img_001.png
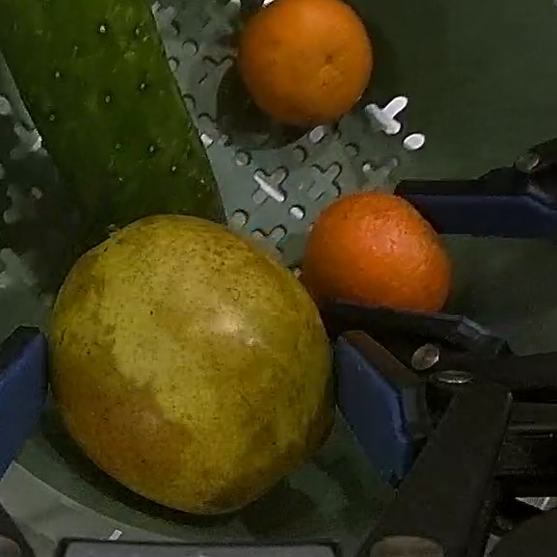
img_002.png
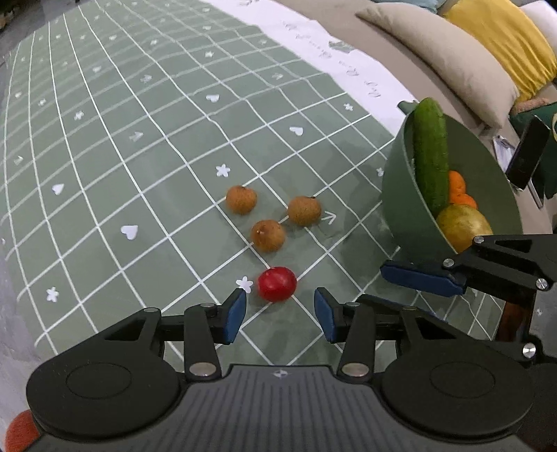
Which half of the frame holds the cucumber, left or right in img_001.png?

left

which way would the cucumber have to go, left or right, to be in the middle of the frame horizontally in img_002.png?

left

